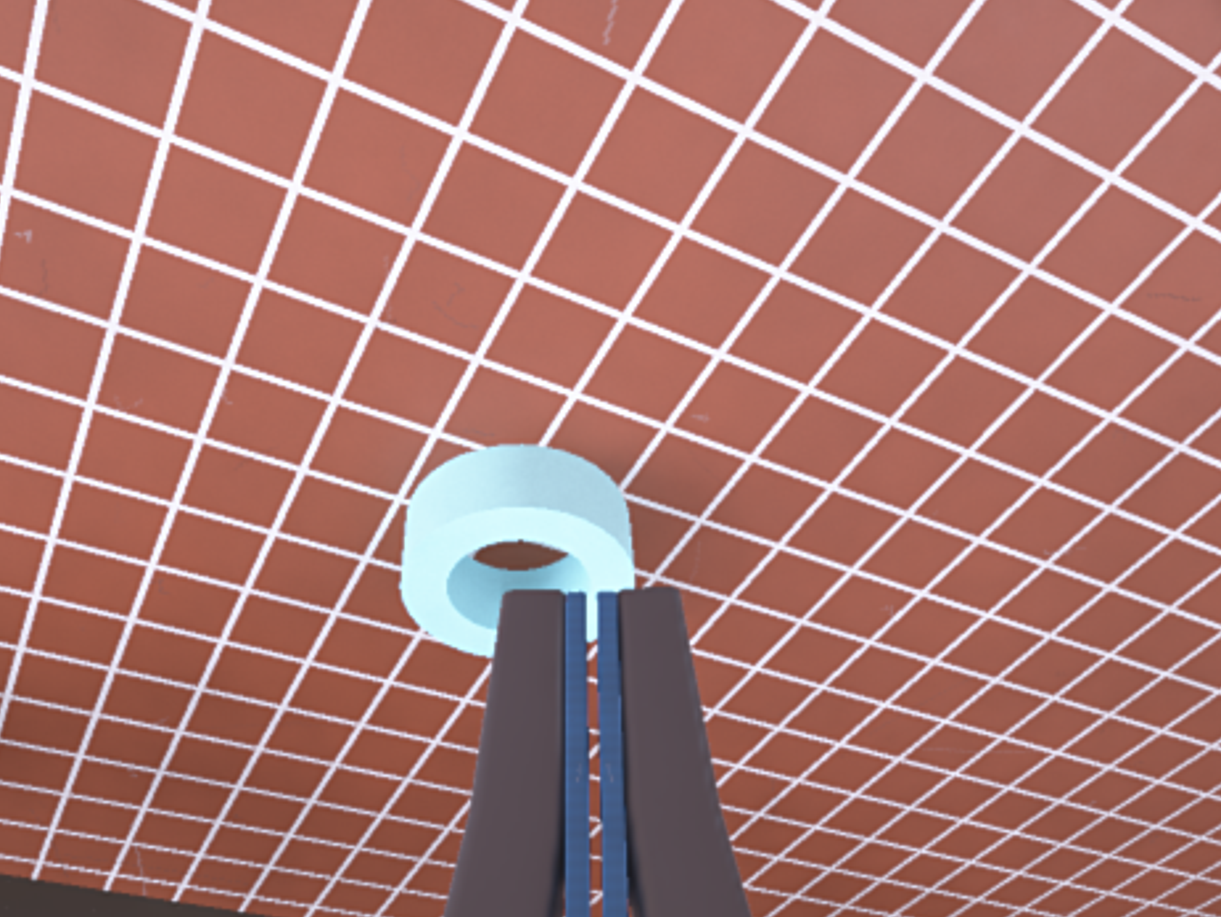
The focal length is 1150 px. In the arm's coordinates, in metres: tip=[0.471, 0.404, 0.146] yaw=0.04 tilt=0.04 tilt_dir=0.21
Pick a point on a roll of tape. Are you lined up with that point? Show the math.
Roll of tape: pixel (500, 511)
Going straight down, the gripper lands at: (560, 128)
Gap right in the image ≈ -0.015 m
Gap up in the image ≈ -0.075 m
Image right, in the arm's axes = (cos(yaw), sin(yaw)) = (cos(0.04), sin(0.04)) = (0.999, 0.040)
Image up, in the arm's axes = (-sin(yaw), cos(yaw)) = (-0.040, 0.999)
Move = gap right * image right + gap up * image up = -0.015 * (0.999, 0.040) + (-0.075) * (-0.040, 0.999) = (-0.012, -0.076) m
Target = tip + move = (0.471, 0.404) + (-0.012, -0.076) = (0.459, 0.328) m
Length of the move = sqrt((-0.012)^2 + (-0.076)^2) = 0.077 m
Lined up (within 0.02 m)? 0.077 >= 0.02, so no
